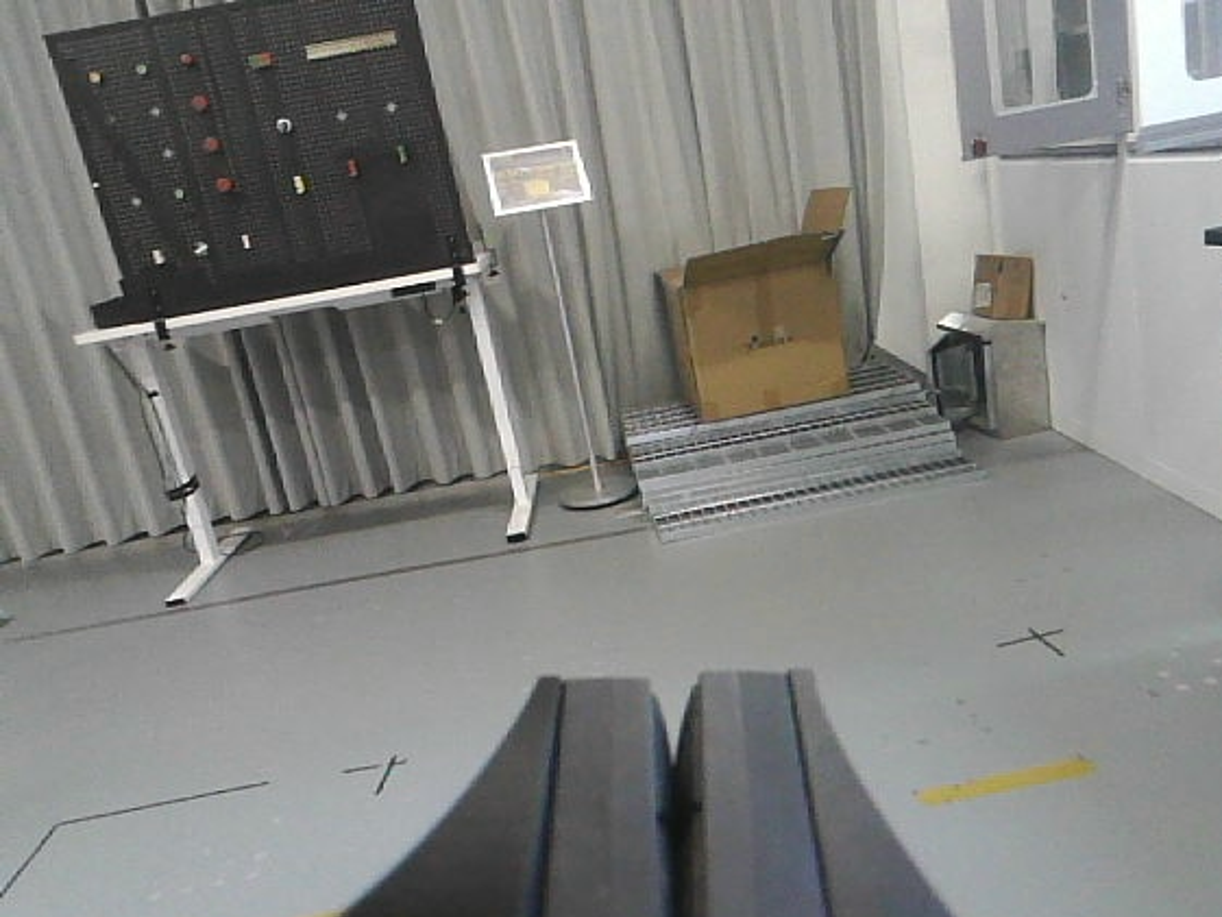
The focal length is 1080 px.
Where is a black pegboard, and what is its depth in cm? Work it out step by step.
Location: (260, 133)
Edge pixels: (89, 182), (439, 119)
Size in the image = √((439 − 89)² + (182 − 119)²) = 356 px
Physical size ≈ 97.9 cm
Depth = focal length × physical size ÷ size in the image = 1080 × 97.9 ÷ 356 = 297.0 cm
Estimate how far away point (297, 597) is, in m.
3.139
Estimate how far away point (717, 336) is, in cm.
335.6
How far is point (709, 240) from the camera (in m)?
3.912
